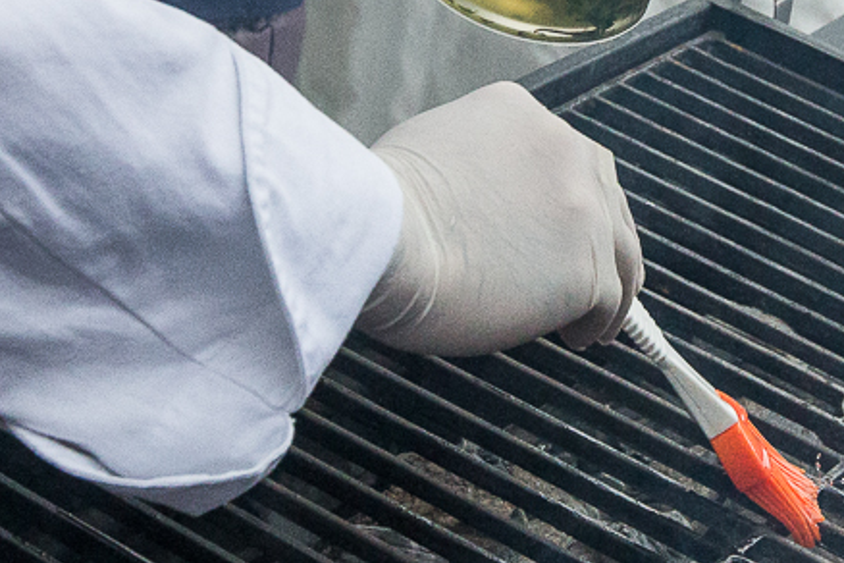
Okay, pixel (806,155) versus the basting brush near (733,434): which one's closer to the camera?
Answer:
basting brush near (733,434)
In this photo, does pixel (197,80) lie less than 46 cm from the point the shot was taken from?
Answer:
no
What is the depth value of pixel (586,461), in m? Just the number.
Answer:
0.965
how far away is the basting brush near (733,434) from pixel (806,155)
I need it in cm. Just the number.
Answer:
23.2
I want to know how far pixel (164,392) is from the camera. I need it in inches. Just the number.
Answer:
33.6
